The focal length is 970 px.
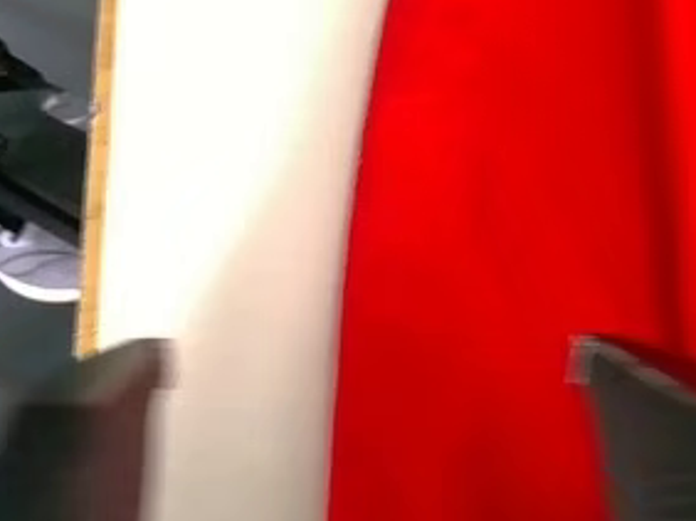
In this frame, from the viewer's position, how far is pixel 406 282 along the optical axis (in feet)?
0.52

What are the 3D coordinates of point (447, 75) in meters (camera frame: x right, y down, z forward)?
(0.018, -0.033, 0.171)

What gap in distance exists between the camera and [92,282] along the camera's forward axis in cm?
15.2

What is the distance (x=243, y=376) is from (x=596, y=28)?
9.2 cm

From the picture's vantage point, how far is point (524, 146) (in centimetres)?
16.9

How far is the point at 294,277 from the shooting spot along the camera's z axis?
161mm

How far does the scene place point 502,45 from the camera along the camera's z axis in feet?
0.57

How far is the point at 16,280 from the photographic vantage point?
882 millimetres

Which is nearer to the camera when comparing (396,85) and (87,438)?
(87,438)

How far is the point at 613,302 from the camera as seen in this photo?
0.16 m

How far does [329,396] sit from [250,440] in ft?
0.05

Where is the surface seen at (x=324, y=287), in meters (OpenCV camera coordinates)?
(-0.004, 0.004, 0.161)

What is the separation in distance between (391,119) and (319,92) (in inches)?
0.59

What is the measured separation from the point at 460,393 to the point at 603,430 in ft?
0.14

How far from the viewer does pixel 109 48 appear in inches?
6.59

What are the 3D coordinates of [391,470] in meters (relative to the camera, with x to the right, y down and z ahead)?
(0.006, 0.032, 0.148)

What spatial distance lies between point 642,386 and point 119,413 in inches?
1.93

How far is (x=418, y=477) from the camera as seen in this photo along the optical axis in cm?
14.8

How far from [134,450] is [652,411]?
49 mm
